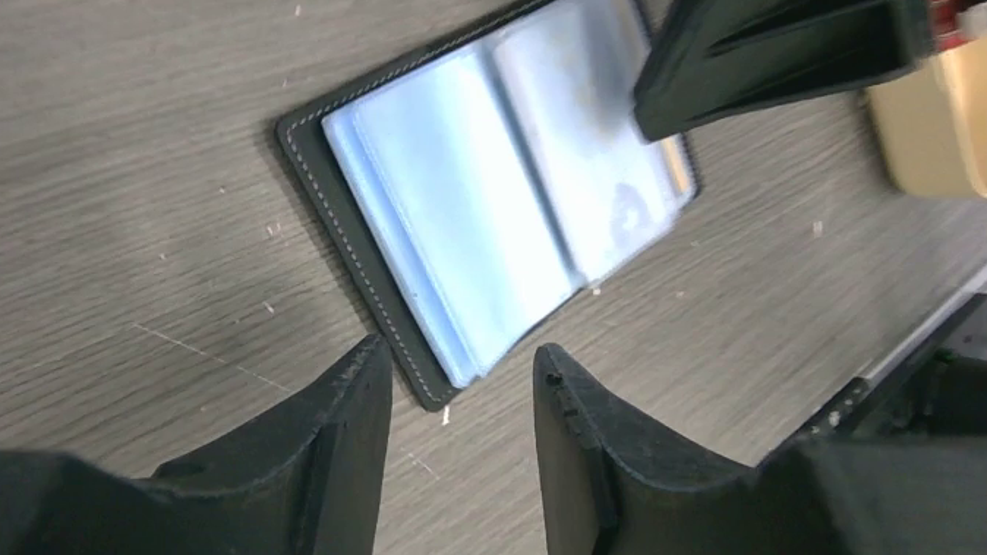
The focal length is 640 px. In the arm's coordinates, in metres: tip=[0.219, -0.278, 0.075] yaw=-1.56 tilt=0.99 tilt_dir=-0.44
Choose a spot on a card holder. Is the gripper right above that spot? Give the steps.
Card holder: at (476, 230)
Spot straight below the gripper: (360, 332)
Offset right in the picture: about 0.036 m
Offset up in the picture: about 0.033 m
Picture right, in the arm's axes = (cos(yaw), sin(yaw)) = (cos(-1.56), sin(-1.56)) = (0.011, -1.000)
Picture up, in the arm's axes = (-sin(yaw), cos(yaw)) = (1.000, 0.011)
Move = offset right * picture right + offset up * picture up = 0.036 * (0.011, -1.000) + 0.033 * (1.000, 0.011) = (0.033, -0.036) m
New position = tip + move = (0.219, -0.278) + (0.033, -0.036) = (0.252, -0.314) m
Distance to move = sqrt(0.033^2 + (-0.036)^2) = 0.049 m
Lined up (within 0.02 m)? 0.049 >= 0.02, so no
